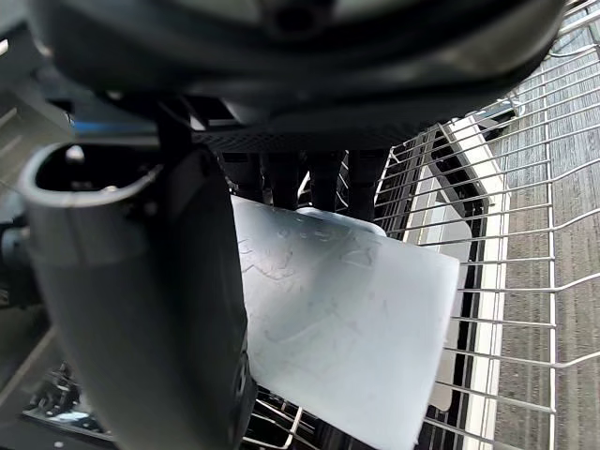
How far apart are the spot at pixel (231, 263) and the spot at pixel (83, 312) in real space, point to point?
Close to 1.2in.
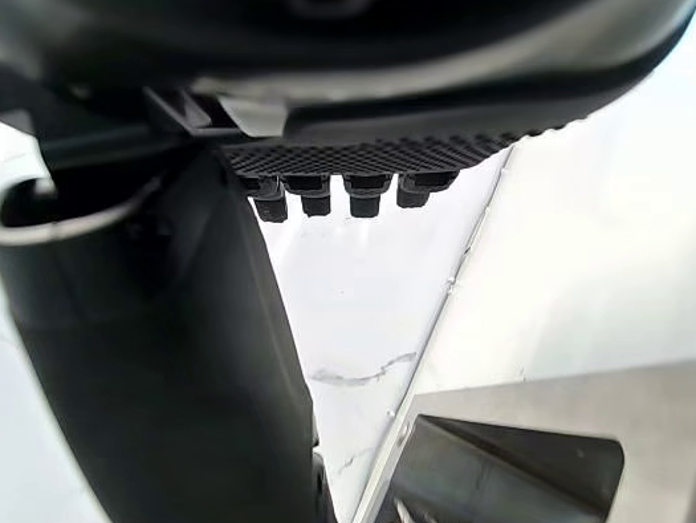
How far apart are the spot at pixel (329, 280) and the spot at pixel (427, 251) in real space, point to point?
Close to 5.7in.
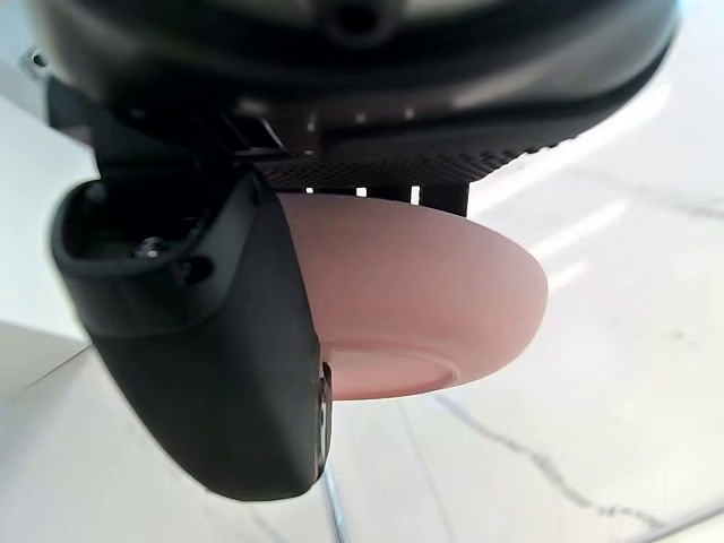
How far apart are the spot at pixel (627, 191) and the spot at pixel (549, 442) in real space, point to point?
Close to 15.8in.
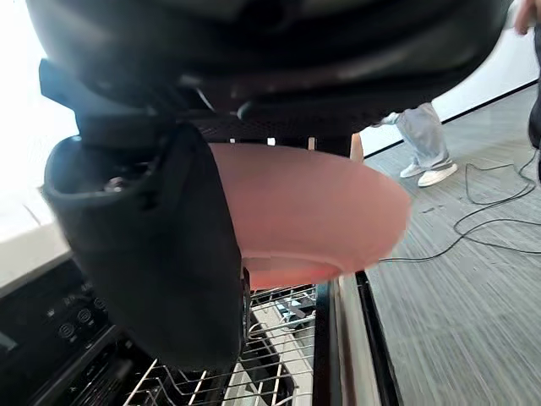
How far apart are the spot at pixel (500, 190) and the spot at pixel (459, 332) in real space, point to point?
Close to 35.4in.
